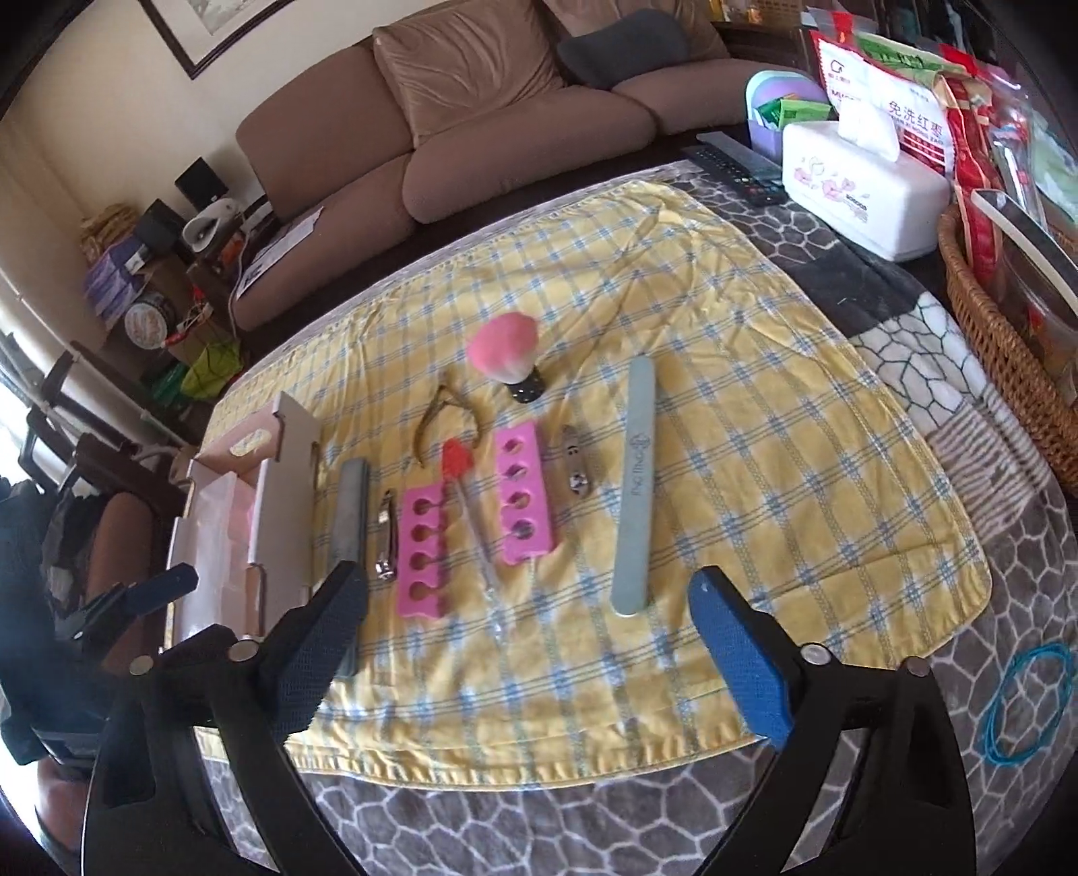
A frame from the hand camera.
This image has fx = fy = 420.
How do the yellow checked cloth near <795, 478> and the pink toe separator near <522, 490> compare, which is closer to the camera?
the yellow checked cloth
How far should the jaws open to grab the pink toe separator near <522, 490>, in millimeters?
31 mm
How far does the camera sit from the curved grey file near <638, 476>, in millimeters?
239 mm
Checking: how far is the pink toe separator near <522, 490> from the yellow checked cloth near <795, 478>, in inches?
6.7 in
